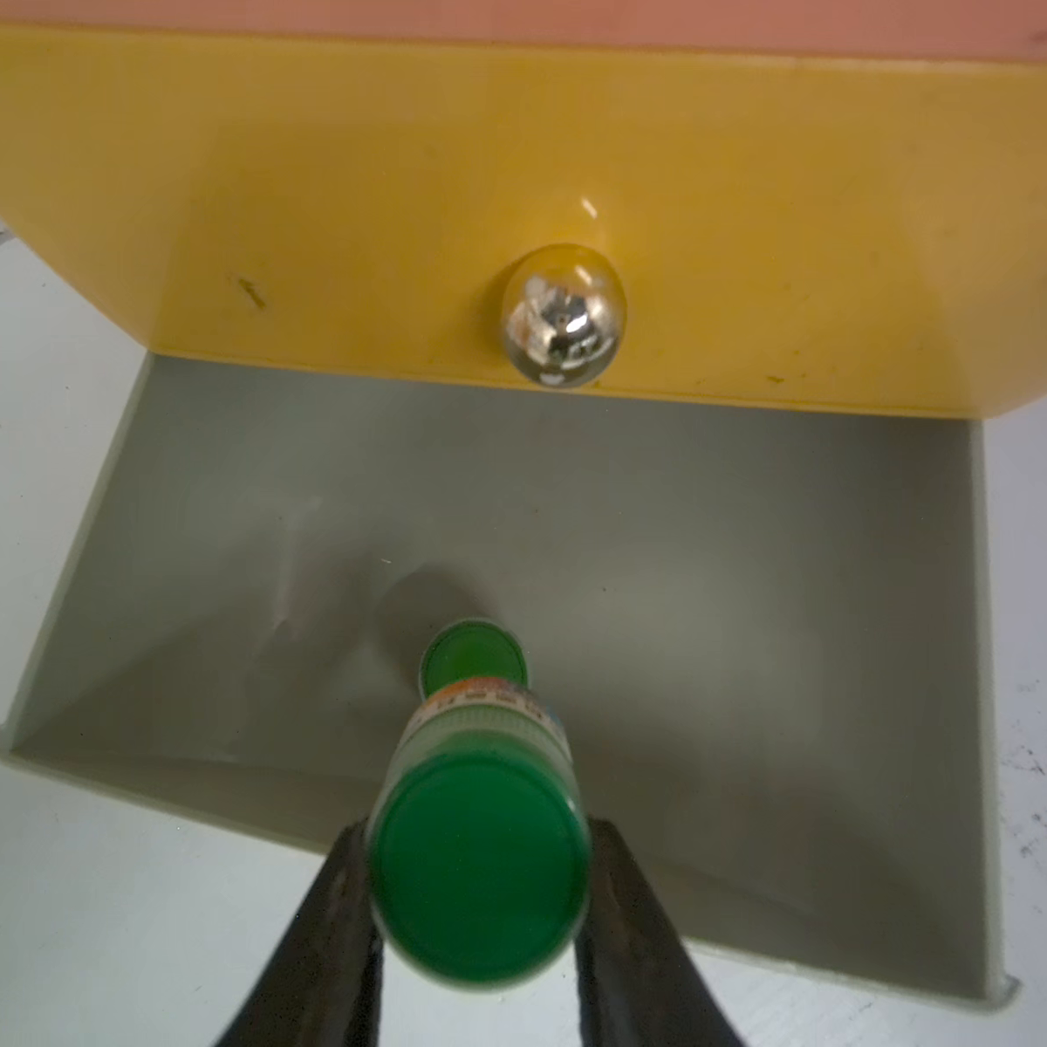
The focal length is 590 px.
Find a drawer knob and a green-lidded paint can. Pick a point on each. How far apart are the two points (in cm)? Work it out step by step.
Drawer knob: pixel (564, 296), depth ≈ 9.8 cm
Green-lidded paint can: pixel (476, 823), depth ≈ 8.3 cm
Offset in the image plane ≈ 7.6 cm
Depth offset = 9.8 − 8.3 = 1.5 cm
Distance = √(offset in the image plane² + depth offset²) = √(7.6² + 1.5²) = 7.7 cm
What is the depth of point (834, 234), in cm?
8.9
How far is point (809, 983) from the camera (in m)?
0.194
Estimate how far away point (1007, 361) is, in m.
0.116
